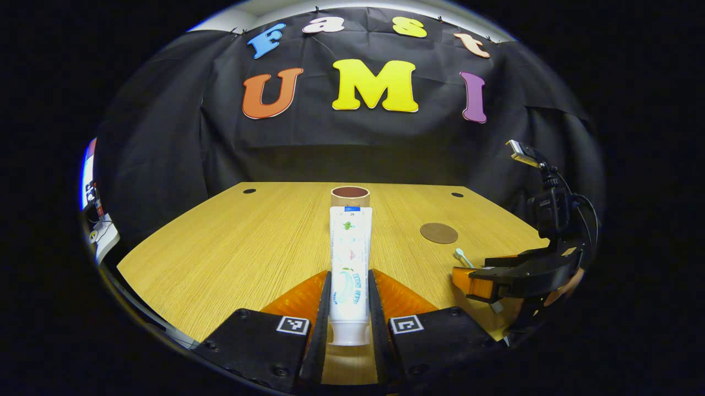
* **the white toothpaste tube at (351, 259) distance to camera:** 5.2 inches
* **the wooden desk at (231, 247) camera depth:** 10.9 inches
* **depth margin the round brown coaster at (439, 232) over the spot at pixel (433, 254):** 2.7 inches
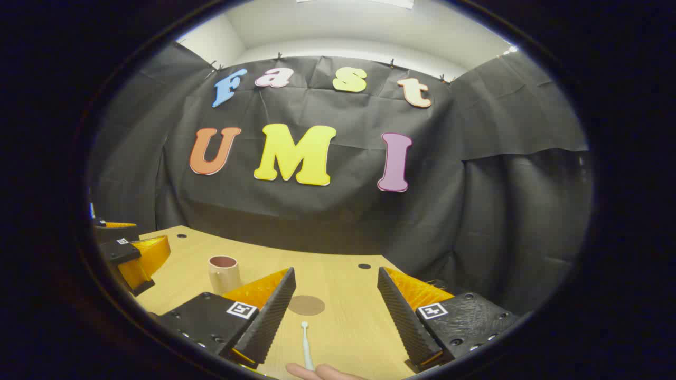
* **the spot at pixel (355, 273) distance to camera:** 21.6 inches
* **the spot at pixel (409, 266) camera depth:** 29.0 inches
